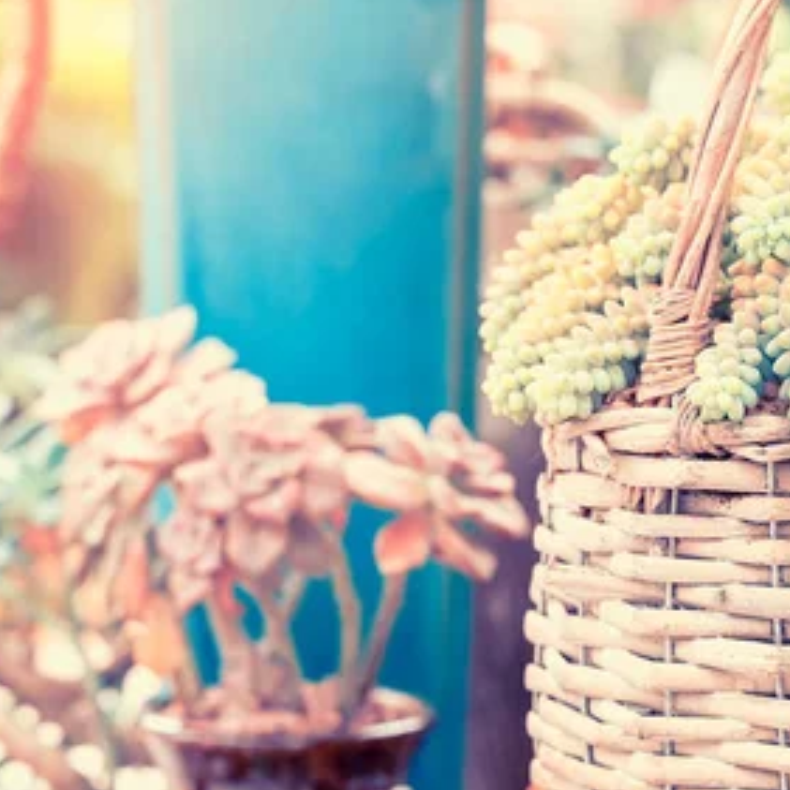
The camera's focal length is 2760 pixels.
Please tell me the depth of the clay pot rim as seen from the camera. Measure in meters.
0.994
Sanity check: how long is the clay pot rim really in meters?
0.107
